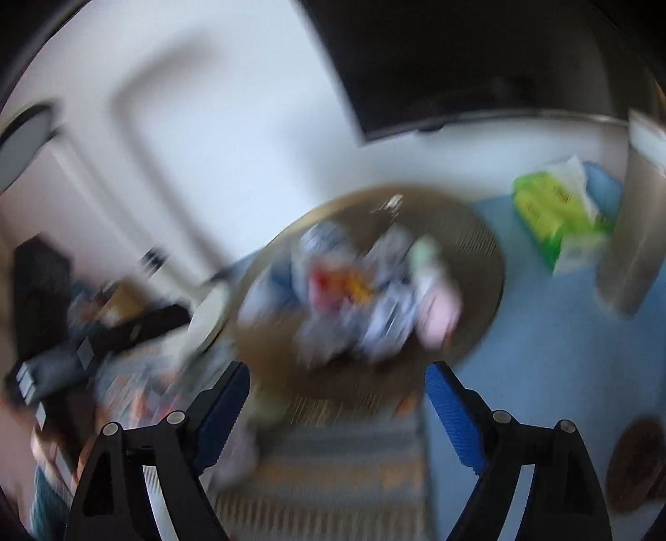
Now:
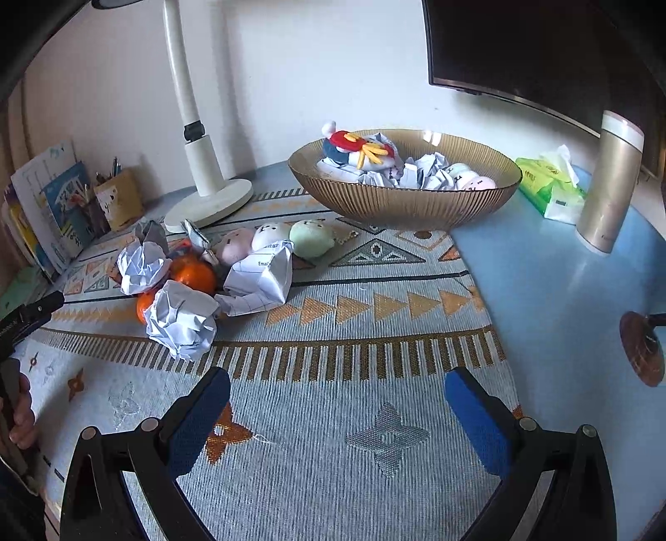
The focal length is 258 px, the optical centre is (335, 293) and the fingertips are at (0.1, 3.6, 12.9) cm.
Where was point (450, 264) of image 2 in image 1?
[402, 424]
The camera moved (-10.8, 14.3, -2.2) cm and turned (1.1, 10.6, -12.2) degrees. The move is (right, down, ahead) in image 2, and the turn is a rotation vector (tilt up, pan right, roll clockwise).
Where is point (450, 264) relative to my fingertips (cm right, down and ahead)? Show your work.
Match in image 1: (402, 424)
Lens distortion: too large to triangulate
Depth ~ 21.5 cm
Right of the camera ~ 10.4 cm
Down from the camera ~ -2.6 cm
Offset = (right, down, depth) - fingertips = (10.4, -2.6, 21.5) - (0.1, 3.6, 12.9) = (10.3, -6.2, 8.6) cm
Would the fingertips close on that exact spot? no
